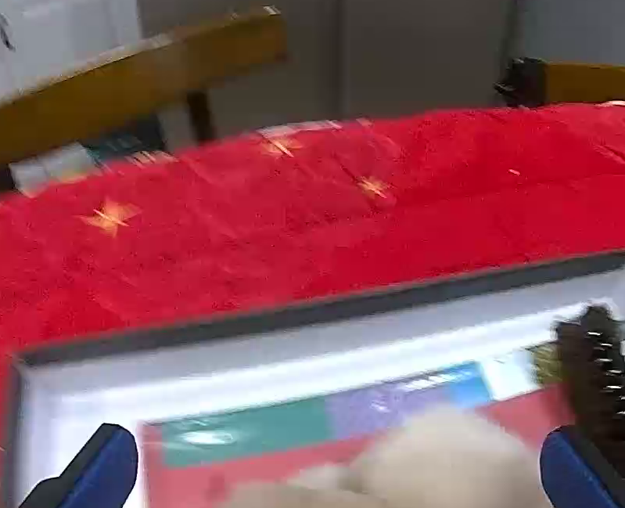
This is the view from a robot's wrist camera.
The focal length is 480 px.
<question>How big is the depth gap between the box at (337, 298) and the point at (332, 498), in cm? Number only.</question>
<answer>7.9</answer>
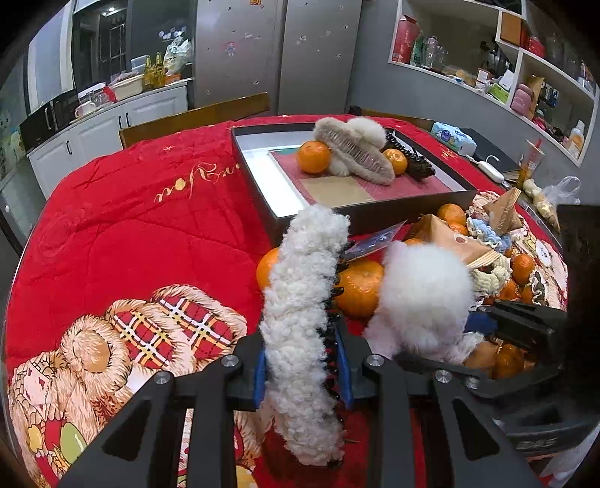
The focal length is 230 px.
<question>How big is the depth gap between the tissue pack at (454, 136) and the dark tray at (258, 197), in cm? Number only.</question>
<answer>32.9</answer>
